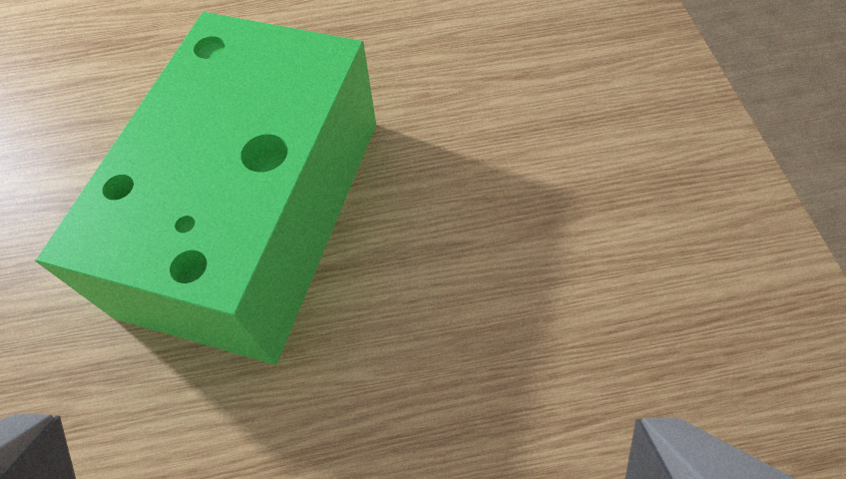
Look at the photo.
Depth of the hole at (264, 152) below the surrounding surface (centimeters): 1.4
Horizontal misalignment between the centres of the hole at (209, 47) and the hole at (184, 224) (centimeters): 10.9
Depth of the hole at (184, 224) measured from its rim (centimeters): 0.5
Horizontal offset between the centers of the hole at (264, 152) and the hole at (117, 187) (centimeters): 6.8
